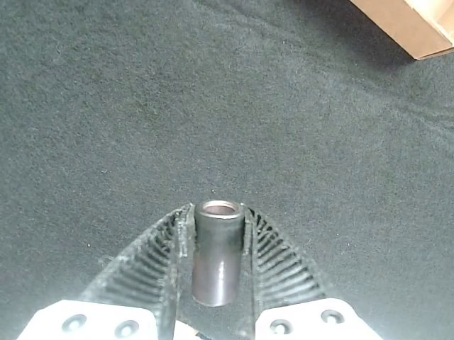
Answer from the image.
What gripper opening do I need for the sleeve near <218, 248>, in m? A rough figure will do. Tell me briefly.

The sleeve near <218, 248> is roughly 0.02 m across.

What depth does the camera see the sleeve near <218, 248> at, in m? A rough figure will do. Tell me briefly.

The sleeve near <218, 248> is at a depth of 0.12 m.

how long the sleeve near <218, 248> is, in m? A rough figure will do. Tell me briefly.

The longest visible dimension of the sleeve near <218, 248> is 0.04 m.

